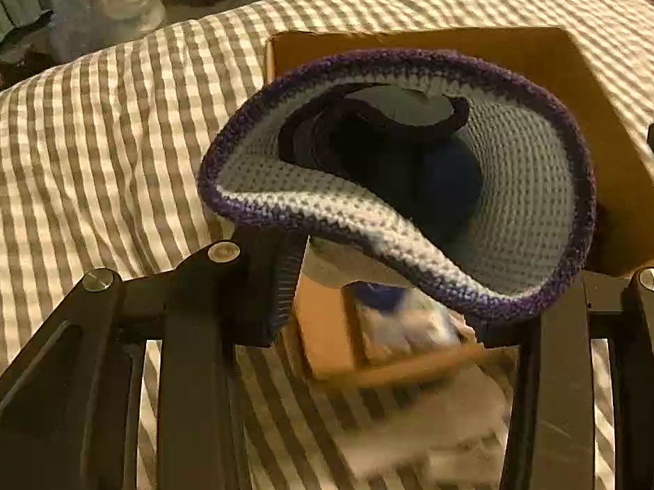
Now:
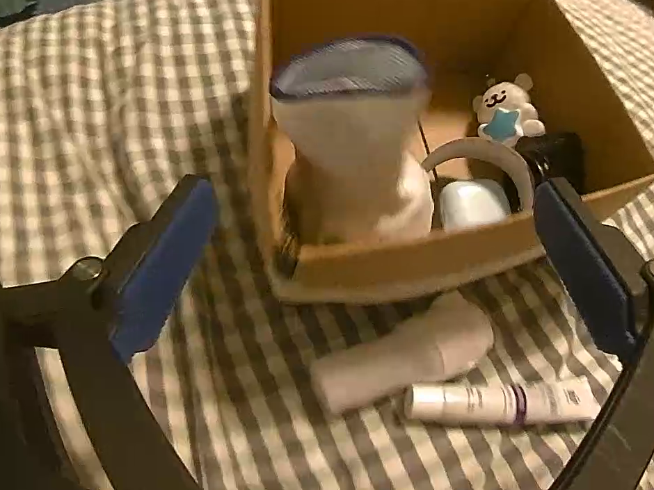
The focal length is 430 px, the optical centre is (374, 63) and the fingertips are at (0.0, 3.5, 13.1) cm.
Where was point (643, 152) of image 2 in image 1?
out of view
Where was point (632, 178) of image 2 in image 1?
out of view
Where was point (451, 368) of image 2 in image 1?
[466, 435]
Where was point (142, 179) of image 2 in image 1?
[160, 261]
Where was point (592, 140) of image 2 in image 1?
[614, 199]
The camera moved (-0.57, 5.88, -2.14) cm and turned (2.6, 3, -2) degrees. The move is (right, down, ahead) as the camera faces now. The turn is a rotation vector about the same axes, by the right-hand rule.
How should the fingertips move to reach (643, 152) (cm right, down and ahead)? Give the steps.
Same point in image 1: out of view, so can't triangulate
Estimated depth ≈ 22.4 cm
Right of the camera ≈ 16.7 cm
Down from the camera ≈ 5.6 cm
From the fingertips = (right, down, depth) - fingertips = (16.7, 5.6, 22.4) - (0.0, 3.5, 13.1) = (16.7, 2.1, 9.3) cm
Between the fingers? no
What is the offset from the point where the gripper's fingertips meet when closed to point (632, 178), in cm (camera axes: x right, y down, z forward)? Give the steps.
Same point in image 1: out of view, so can't triangulate
Estimated depth ≈ 23.0 cm
Right of the camera ≈ 16.4 cm
Down from the camera ≈ 7.4 cm
From the fingertips = (right, down, depth) - fingertips = (16.4, 7.4, 23.0) - (0.0, 3.5, 13.1) = (16.4, 3.9, 9.9) cm
Between the fingers? no
